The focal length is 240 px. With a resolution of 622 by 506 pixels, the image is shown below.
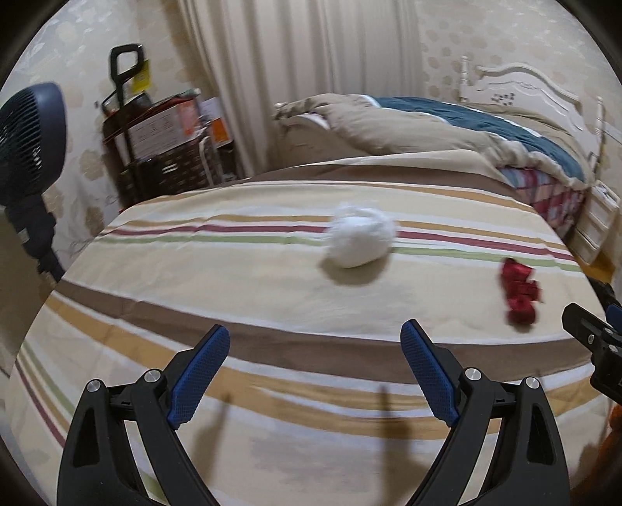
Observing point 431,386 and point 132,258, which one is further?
point 132,258

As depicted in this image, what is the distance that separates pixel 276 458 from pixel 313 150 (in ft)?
3.609

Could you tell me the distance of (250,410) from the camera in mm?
118

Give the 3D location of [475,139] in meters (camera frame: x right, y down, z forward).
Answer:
(0.339, -0.254, 0.363)

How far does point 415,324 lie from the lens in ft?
0.338

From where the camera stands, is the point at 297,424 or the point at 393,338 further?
the point at 393,338

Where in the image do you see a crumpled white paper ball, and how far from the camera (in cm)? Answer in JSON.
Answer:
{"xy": [360, 237], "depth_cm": 17.3}

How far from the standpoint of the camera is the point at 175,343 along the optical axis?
0.156 meters

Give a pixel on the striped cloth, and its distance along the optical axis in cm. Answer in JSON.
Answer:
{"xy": [194, 272], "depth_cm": 21.5}

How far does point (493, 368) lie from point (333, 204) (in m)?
0.237

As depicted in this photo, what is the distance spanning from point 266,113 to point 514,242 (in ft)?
6.054

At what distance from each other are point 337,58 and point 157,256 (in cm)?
200.4

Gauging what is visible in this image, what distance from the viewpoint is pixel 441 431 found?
9.4cm

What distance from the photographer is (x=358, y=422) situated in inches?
4.27

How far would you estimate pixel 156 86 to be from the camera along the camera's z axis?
1.139 metres

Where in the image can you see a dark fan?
(27,136)

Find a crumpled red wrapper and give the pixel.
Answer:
(519, 294)

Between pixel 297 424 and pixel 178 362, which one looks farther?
pixel 297 424

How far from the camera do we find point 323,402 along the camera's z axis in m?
0.120

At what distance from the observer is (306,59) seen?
1346 millimetres

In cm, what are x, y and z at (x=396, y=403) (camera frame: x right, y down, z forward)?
(4.8, 8.1, 11.3)
